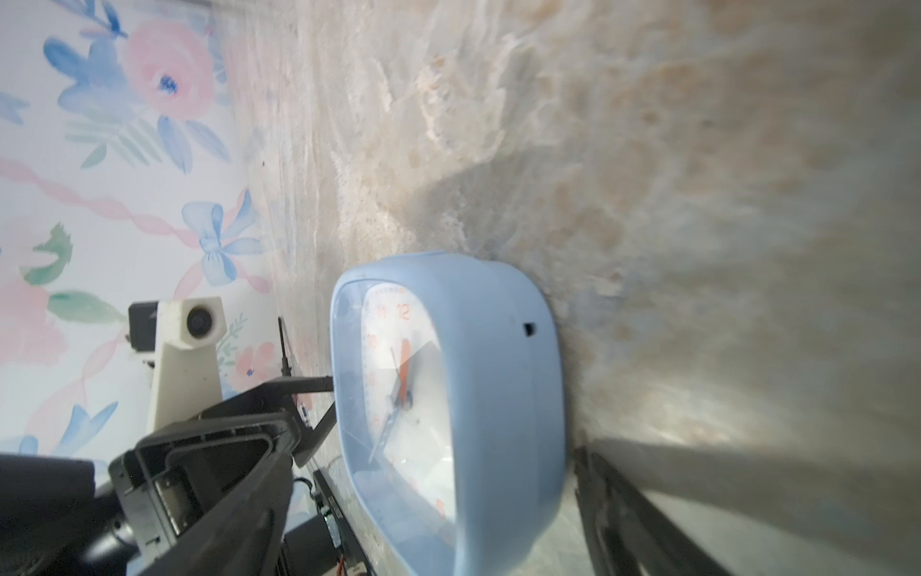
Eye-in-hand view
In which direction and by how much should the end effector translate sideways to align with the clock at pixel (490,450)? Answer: For the clock at pixel (490,450): 0.012 m to the right.
